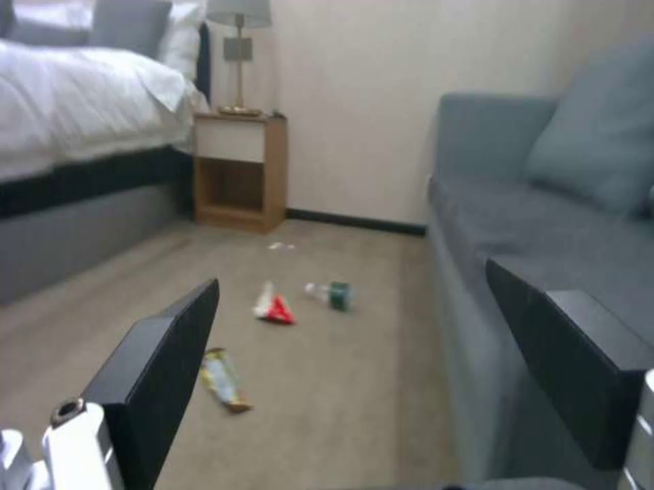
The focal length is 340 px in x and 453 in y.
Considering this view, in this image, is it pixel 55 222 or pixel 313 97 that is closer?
pixel 55 222

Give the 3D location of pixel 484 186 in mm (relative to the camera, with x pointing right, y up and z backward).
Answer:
(539, 142, -1150)

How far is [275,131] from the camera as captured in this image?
1.735 m

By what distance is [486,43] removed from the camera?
164.0 centimetres

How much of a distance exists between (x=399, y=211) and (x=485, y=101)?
23.44 inches

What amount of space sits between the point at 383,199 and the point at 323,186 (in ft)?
1.146

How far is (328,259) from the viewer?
4.861 ft

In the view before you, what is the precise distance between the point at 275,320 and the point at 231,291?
23.5 cm

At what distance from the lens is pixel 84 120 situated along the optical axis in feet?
3.656

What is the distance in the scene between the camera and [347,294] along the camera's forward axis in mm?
1075

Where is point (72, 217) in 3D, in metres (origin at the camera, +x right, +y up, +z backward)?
(-0.876, 0.063, -1.141)

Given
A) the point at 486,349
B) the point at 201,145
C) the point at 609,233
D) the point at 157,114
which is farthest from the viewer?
the point at 201,145

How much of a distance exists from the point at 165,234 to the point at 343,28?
1.206 m

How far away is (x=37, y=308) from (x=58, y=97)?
48.8 cm

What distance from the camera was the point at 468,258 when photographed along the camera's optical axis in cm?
57.2

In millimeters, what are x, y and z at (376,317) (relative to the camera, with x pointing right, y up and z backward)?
(156, -181, -1069)

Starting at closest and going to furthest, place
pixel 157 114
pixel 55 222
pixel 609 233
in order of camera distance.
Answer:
1. pixel 609 233
2. pixel 55 222
3. pixel 157 114

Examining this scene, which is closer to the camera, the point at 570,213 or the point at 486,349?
the point at 486,349

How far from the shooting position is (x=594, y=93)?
113.1 cm

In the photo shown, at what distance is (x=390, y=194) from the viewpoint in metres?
1.882

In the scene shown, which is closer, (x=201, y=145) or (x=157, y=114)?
(x=157, y=114)

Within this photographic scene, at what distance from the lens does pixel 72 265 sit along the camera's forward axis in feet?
3.783

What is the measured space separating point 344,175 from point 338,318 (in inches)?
38.60
